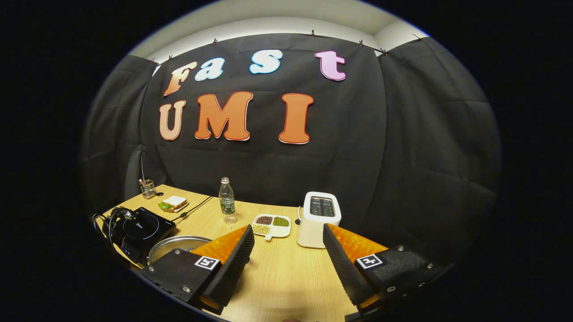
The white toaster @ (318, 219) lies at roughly 36 cm from the camera.
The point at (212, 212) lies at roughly 64 cm from the camera.
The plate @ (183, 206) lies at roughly 63 cm from the camera.
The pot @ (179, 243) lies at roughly 32 cm from the camera.
